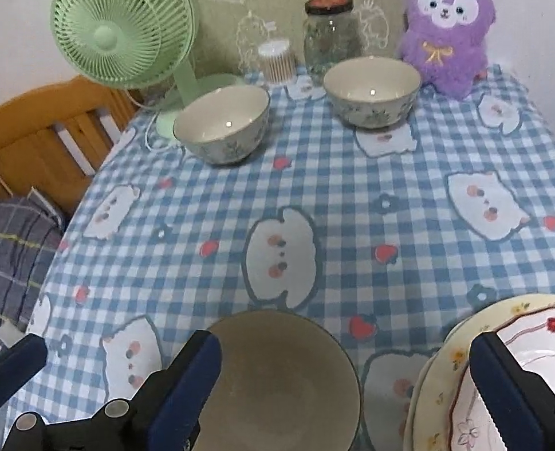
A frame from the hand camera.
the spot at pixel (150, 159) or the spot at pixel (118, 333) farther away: the spot at pixel (150, 159)
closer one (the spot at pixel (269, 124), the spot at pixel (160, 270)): the spot at pixel (160, 270)
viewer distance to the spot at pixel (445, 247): 312 millimeters
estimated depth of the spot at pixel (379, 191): 374 millimeters
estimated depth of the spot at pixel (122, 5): 319 millimeters
